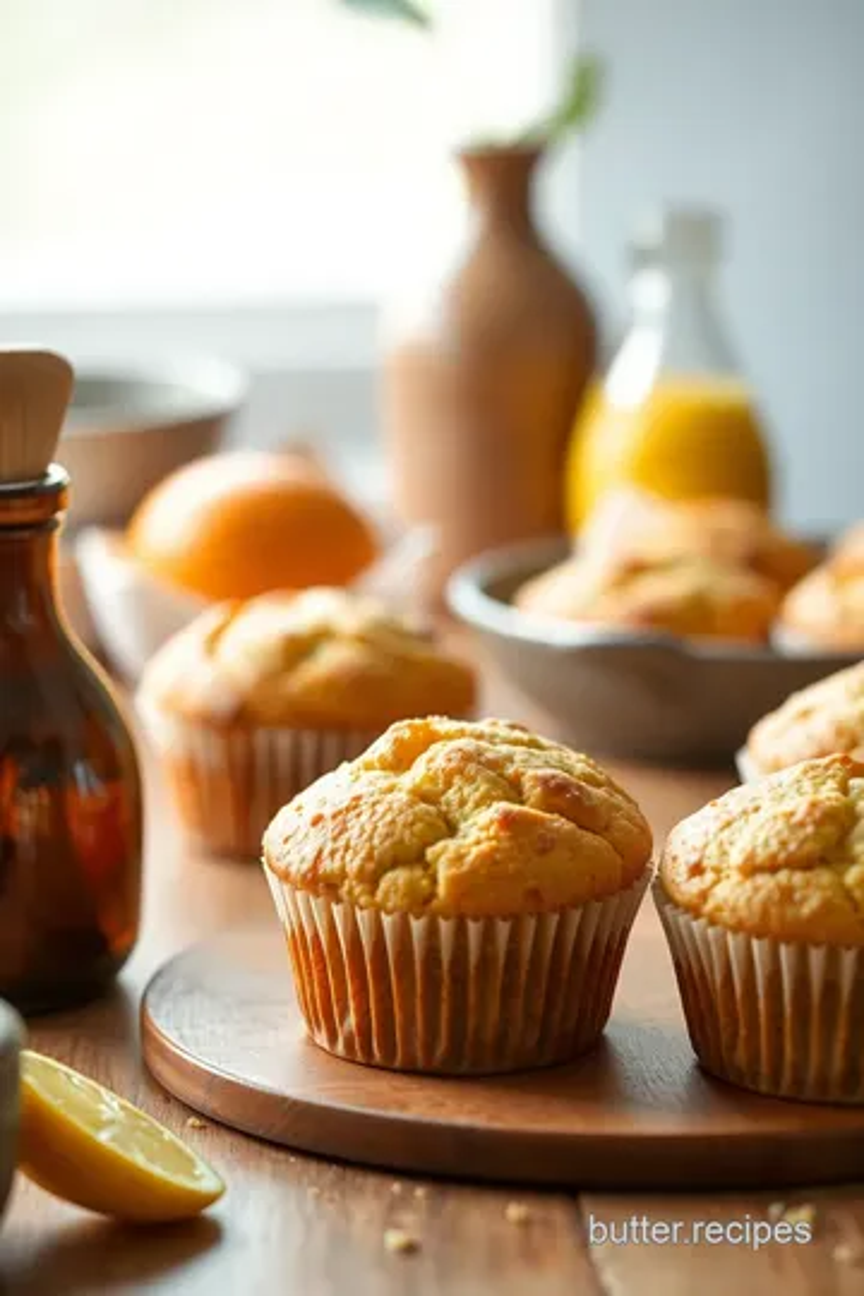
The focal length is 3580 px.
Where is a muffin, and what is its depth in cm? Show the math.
Position in the image: (457, 896)
Edge pixels: (289, 944), (649, 843)
Apparent span = √((649 − 289)² + (944 − 843)²) = 374 px
Real span ≈ 7.7 cm
Depth = focal length × real span ÷ apparent span = 3580 × 7.7 ÷ 374 = 73.7 cm
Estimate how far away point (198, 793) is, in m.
0.92
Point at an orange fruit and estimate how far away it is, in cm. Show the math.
Position in the image: (250, 526)
Edge pixels: (130, 524), (373, 534)
Apparent span = √((373 − 130)² + (534 − 524)²) = 243 px
Real span ≈ 7.2 cm
Depth = focal length × real span ÷ apparent span = 3580 × 7.2 ÷ 243 = 106.1 cm
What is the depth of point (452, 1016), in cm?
73.8
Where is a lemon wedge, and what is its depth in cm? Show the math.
Position in the image: (106, 1150)
Edge pixels: (22, 1098), (202, 1208)
Apparent span = √((202 − 22)² + (1208 − 1098)²) = 211 px
Real span ≈ 4.1 cm
Depth = focal length × real span ÷ apparent span = 3580 × 4.1 ÷ 211 = 69.6 cm
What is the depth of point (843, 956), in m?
0.72
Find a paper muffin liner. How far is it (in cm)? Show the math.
Position in the image: (452, 980)
Edge pixels: (294, 975), (615, 985)
Apparent span = √((615 − 294)² + (985 − 975)²) = 321 px
Real span ≈ 6.6 cm
Depth = focal length × real span ÷ apparent span = 3580 × 6.6 ÷ 321 = 73.6 cm
